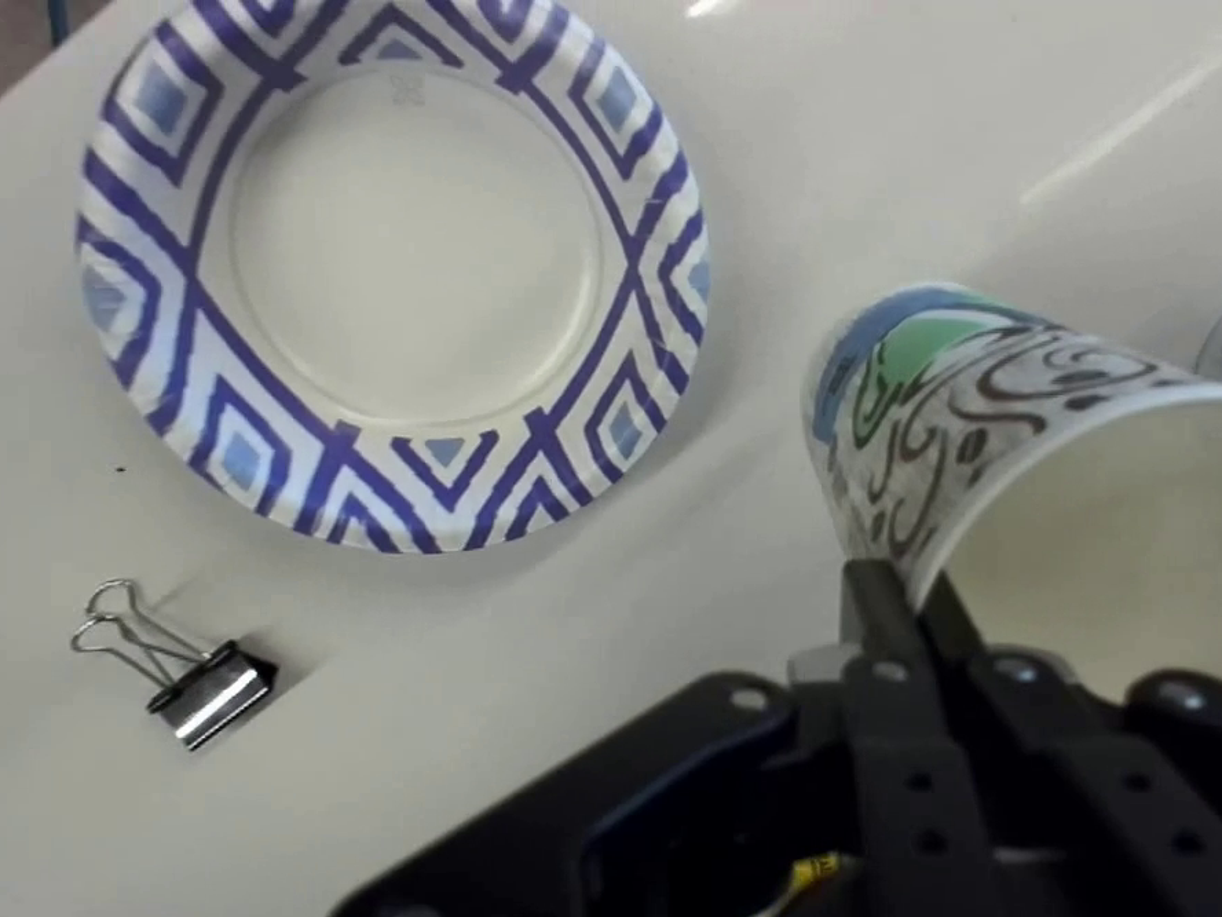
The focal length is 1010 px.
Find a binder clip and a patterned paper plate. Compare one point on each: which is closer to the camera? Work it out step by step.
Binder clip: at (224, 683), depth ≈ 31.3 cm
Patterned paper plate: at (390, 229), depth ≈ 27.6 cm
Depths: 27.6 < 31.3
Closer to the camera: patterned paper plate
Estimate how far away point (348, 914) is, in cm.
8.7
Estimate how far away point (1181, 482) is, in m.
0.20
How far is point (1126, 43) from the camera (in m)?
0.30
